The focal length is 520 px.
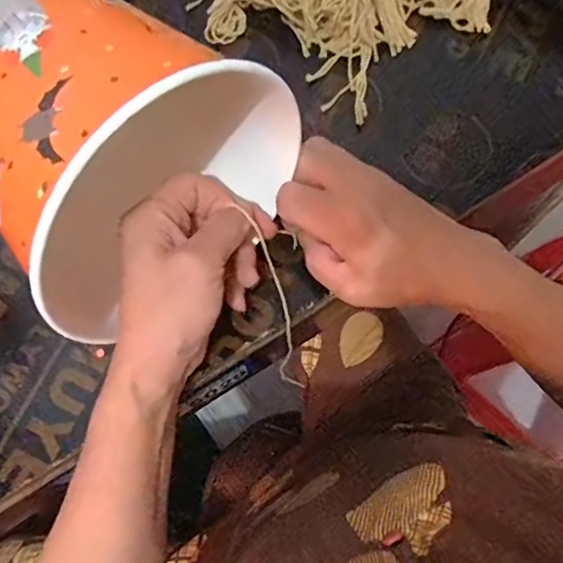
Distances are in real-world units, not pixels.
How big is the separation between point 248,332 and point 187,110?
14.5 centimetres

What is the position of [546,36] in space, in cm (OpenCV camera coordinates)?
(19.2, -17.6, 39.9)

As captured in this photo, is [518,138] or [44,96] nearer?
[44,96]

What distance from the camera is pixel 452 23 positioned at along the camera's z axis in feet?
1.322

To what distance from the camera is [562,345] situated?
0.322m

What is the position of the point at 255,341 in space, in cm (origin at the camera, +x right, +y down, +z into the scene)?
(-1.8, 4.1, 34.1)

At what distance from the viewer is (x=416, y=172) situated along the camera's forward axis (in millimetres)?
376

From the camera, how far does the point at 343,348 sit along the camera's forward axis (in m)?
0.577

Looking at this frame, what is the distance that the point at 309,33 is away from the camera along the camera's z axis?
39.8 cm

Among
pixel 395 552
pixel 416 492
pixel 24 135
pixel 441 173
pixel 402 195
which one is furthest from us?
pixel 441 173

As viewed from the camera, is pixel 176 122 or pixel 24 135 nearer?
pixel 24 135

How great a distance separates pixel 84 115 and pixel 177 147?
0.432 ft

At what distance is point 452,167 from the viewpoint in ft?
1.227

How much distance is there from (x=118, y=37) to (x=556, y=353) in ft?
0.980

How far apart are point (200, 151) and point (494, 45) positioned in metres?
0.233

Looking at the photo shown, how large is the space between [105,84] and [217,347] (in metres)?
0.175

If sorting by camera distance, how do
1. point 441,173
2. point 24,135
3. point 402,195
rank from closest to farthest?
point 24,135, point 402,195, point 441,173

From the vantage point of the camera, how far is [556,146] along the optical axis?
1.244 ft

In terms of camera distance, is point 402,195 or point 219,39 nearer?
point 402,195

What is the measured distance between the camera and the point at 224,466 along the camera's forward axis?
660 mm

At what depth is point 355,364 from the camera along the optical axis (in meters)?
0.563

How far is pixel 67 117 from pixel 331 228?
14.8 centimetres

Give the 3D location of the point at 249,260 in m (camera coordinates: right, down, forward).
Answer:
(-0.020, -0.012, 0.319)
